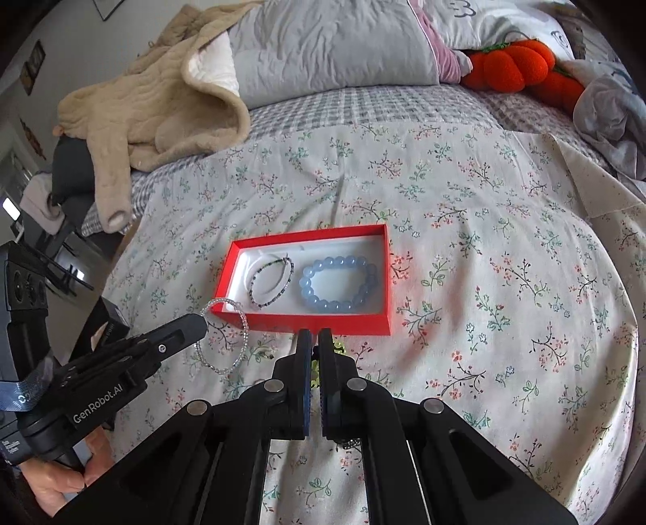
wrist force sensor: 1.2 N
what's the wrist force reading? 1.2 N
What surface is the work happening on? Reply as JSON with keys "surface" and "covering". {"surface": "bed", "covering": "white floral-print fabric"}
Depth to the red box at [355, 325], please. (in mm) About 213 mm
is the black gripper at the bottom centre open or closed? nearly closed, slight gap
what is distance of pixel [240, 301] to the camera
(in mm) About 267 mm
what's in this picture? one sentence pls A black gripper points at a bed with bracelets in and beside a red tray, while a hand holds another gripper device at the left and a tan fleece garment, grey bedding and red-orange plush items lie at the back.
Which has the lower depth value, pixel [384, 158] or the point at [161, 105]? Pixel [384, 158]
